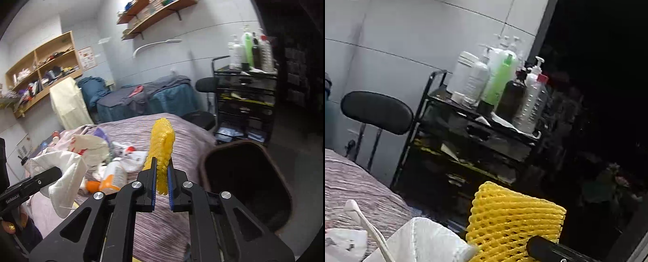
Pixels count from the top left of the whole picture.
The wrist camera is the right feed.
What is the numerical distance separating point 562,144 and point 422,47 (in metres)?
2.123

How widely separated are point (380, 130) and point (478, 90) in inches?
17.49

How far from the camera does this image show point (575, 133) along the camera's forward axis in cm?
295.1

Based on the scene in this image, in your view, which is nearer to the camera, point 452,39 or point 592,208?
point 452,39

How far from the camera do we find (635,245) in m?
1.380

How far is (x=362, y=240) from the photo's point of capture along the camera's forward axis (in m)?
0.271

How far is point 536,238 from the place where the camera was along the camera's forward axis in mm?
226

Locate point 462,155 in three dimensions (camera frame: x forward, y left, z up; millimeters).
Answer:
(804, 68, -68)

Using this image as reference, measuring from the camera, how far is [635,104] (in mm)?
2970

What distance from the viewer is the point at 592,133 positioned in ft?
9.939

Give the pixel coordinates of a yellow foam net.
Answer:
[511,229]

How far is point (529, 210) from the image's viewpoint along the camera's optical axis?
245 mm

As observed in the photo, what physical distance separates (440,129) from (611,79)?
2702 millimetres

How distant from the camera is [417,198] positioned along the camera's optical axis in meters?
0.841

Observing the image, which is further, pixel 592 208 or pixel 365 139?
pixel 592 208

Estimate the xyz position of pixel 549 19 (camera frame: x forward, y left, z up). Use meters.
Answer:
(1.190, -0.296, 0.493)

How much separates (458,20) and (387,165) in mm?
709
